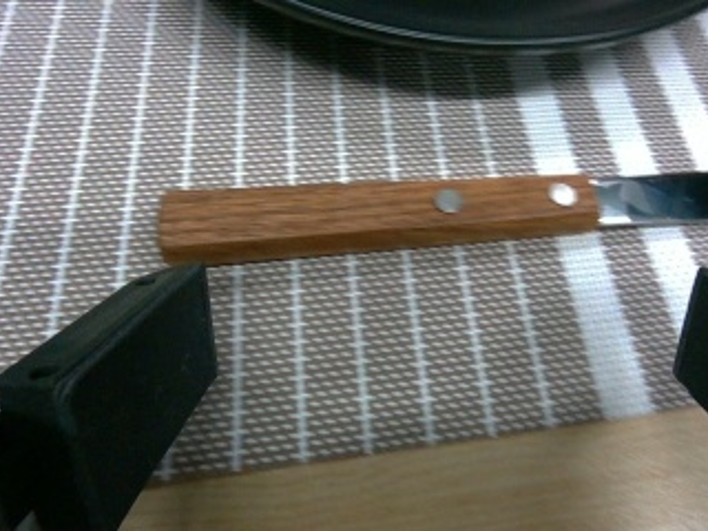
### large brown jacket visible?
No.

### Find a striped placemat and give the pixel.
x=355, y=332

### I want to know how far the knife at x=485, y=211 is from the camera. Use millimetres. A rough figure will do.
About 106 millimetres.

